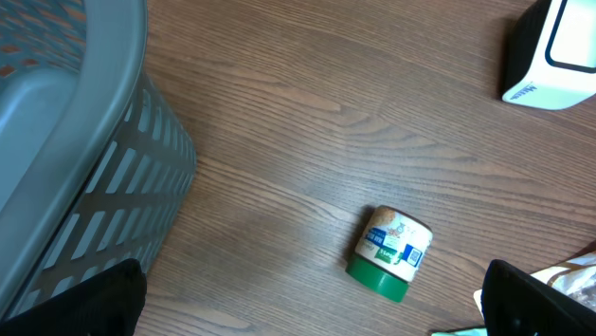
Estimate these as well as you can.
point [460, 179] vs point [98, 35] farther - Point [460, 179].
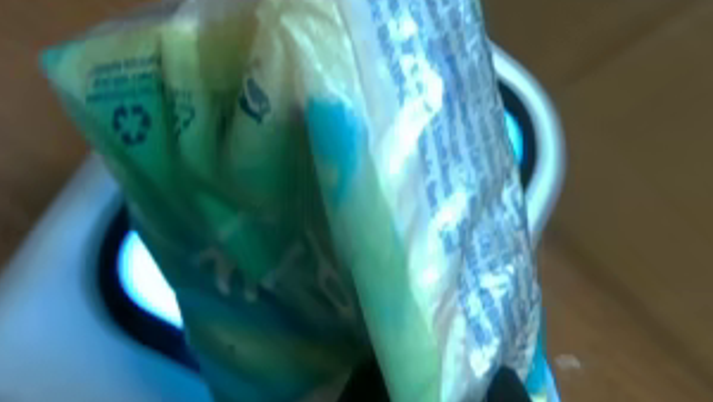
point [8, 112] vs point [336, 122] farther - Point [8, 112].
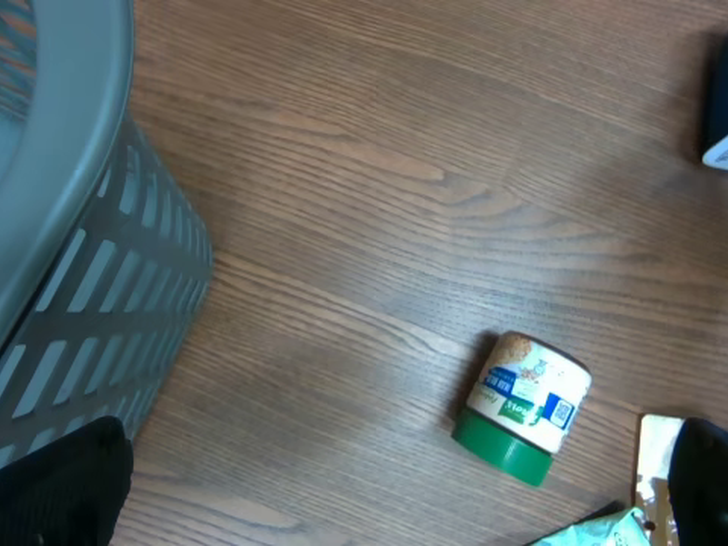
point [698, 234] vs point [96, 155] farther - Point [698, 234].
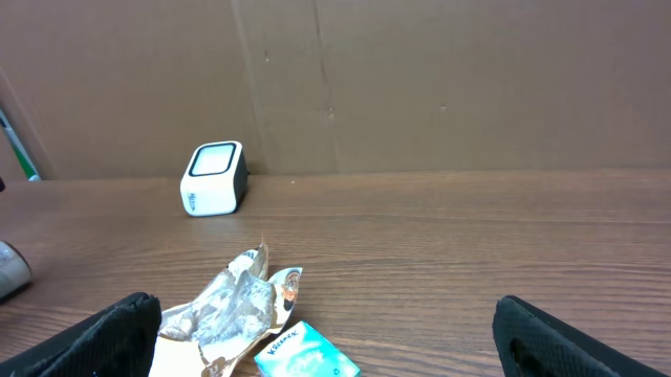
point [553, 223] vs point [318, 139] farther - Point [318, 139].
